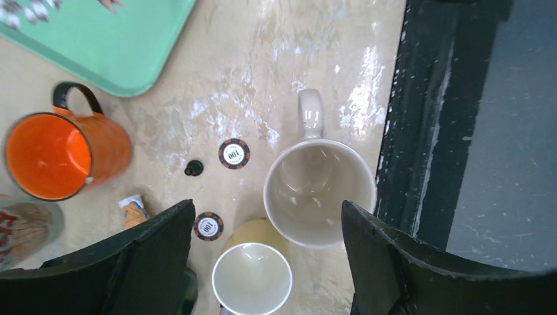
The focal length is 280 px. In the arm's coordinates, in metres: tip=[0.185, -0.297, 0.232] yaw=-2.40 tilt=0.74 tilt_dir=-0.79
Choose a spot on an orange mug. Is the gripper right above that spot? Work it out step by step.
Orange mug: pixel (56, 154)
Spot straight below the gripper: (279, 161)
Gap right in the picture ≈ -0.262 m
Gap up in the picture ≈ 0.010 m
Picture right, in the arm's axes = (cos(yaw), sin(yaw)) = (cos(-2.40), sin(-2.40)) = (-0.737, -0.675)
Picture up, in the arm's axes = (-sin(yaw), cos(yaw)) = (0.675, -0.737)
Move = gap right × picture right + gap up × picture up = -0.262 × (-0.737, -0.675) + 0.010 × (0.675, -0.737) = (0.200, 0.169) m
New position = tip + move = (0.185, -0.297) + (0.200, 0.169) = (0.385, -0.128) m
Distance to move = √(0.200² + 0.169²) = 0.262 m
Lined up (within 0.02 m)? 0.262 ≥ 0.02, so no
